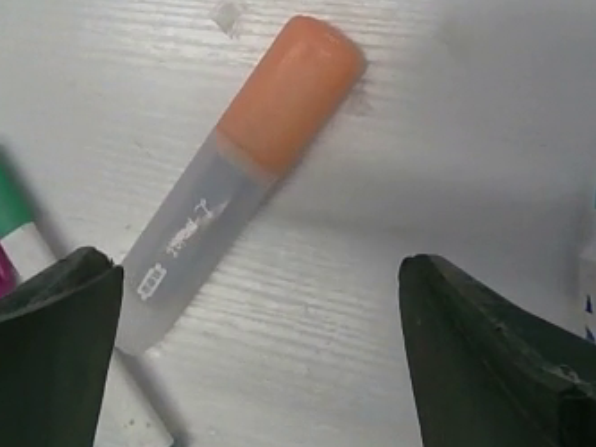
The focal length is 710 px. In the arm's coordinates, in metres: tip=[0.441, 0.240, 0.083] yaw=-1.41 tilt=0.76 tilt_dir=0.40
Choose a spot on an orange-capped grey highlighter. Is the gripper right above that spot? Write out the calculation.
Orange-capped grey highlighter: pixel (240, 174)
Where the gripper would land: (308, 210)
Gap right in the picture ≈ -0.017 m
Gap up in the picture ≈ 0.013 m
Picture right, in the arm's axes = (cos(yaw), sin(yaw)) = (cos(-1.41), sin(-1.41)) = (0.160, -0.987)
Picture up, in the arm's axes = (-sin(yaw), cos(yaw)) = (0.987, 0.160)
Move = gap right × picture right + gap up × picture up = -0.017 × (0.160, -0.987) + 0.013 × (0.987, 0.160) = (0.010, 0.019) m
Target = tip + move = (0.441, 0.240) + (0.010, 0.019) = (0.451, 0.259) m
Length of the move = √(0.010² + 0.019²) = 0.021 m
Lined up (within 0.02 m)? 0.021 ≥ 0.02, so no
